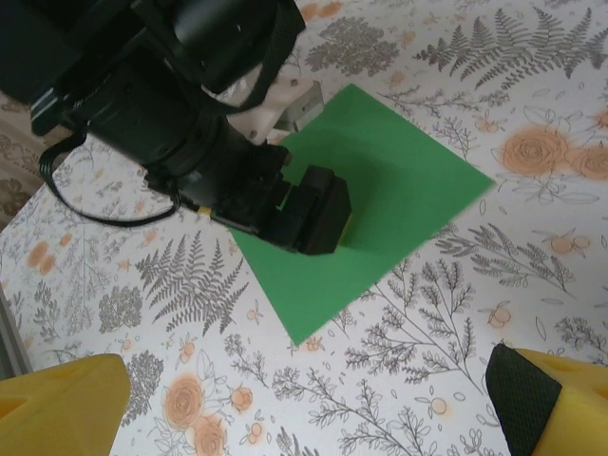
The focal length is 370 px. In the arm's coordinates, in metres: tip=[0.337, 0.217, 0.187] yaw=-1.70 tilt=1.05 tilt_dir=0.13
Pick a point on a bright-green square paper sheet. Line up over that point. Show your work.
Bright-green square paper sheet: at (410, 185)
Spot straight below the gripper: (425, 419)
Offset right in the image ≈ 0.020 m, ignoring height (the point only appears left of the landing spot because of the viewpoint)
Offset up in the image ≈ 0.172 m
Image right, in the arm's axes = (cos(yaw), sin(yaw)) = (cos(-1.70), sin(-1.70)) = (-0.129, -0.992)
Image up, in the arm's axes = (-sin(yaw), cos(yaw)) = (0.992, -0.129)
Move = offset right × image right + offset up × image up = 0.020 × (-0.129, -0.992) + 0.172 × (0.992, -0.129) = (0.168, -0.042) m
Target = tip + move = (0.337, 0.217) + (0.168, -0.042) = (0.505, 0.175) m
Length of the move = √(0.168² + (-0.042)²) = 0.173 m
Lined up already (within 0.02 m)? 0.173 ≥ 0.02, so no
